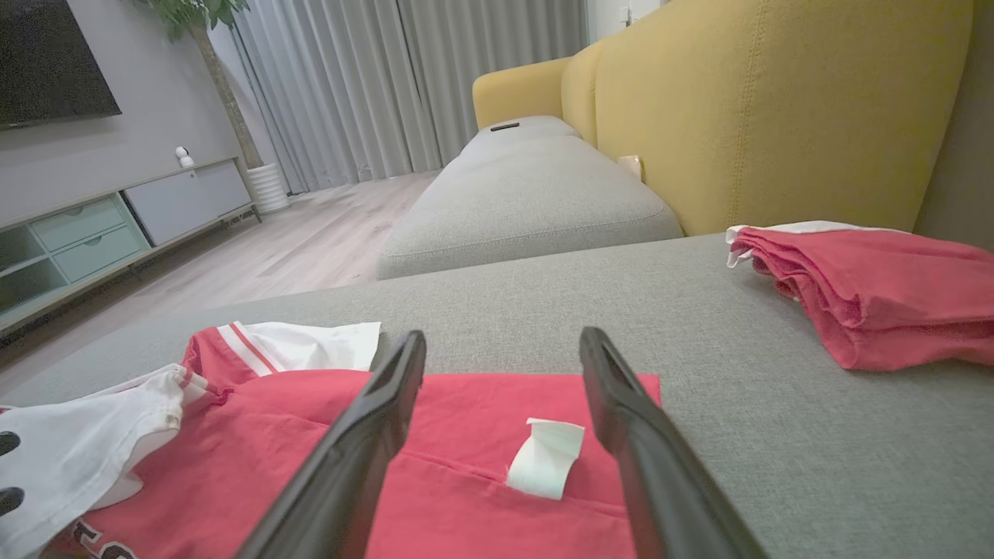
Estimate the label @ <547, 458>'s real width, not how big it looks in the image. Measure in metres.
0.024 metres
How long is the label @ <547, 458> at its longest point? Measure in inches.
1.3 inches
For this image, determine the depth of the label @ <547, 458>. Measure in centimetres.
17.1 centimetres
